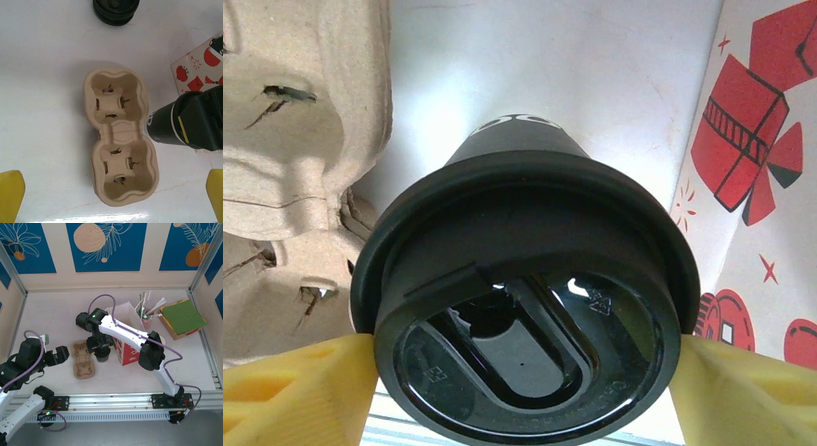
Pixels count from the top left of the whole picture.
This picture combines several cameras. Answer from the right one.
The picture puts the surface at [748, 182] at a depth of 13.2 cm.
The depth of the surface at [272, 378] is 7.2 cm.
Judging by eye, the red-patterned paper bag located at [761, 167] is 12.5 cm from the camera.
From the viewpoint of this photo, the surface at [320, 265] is 19.9 cm away.
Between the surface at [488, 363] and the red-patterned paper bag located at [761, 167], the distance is 11.3 cm.
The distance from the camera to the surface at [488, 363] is 8.3 cm.
